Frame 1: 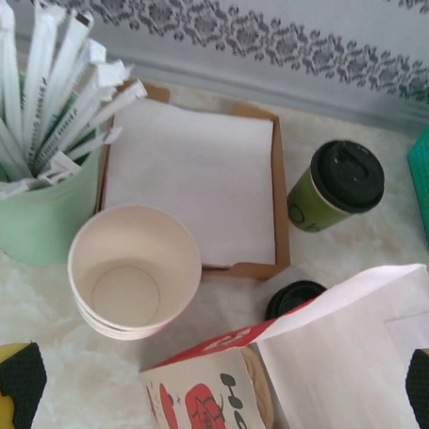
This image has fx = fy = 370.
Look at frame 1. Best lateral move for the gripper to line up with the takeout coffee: right.
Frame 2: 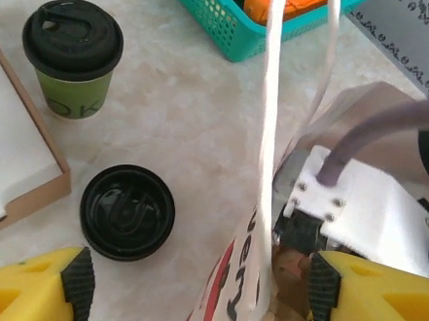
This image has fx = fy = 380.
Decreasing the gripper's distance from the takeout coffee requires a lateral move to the left.
